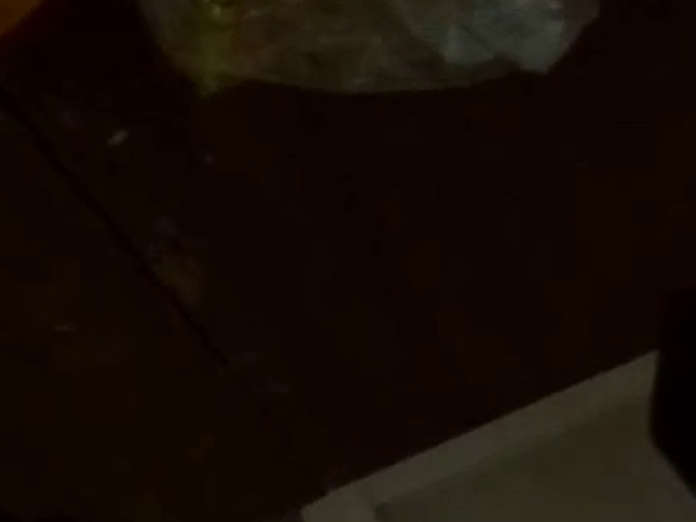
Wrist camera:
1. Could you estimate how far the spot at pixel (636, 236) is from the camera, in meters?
0.398 meters
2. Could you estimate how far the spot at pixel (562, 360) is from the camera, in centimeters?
43.5 centimeters
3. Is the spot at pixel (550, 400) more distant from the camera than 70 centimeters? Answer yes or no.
no
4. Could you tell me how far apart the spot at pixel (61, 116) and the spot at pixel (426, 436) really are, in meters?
0.199 meters
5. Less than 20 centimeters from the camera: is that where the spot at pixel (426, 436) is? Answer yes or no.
no
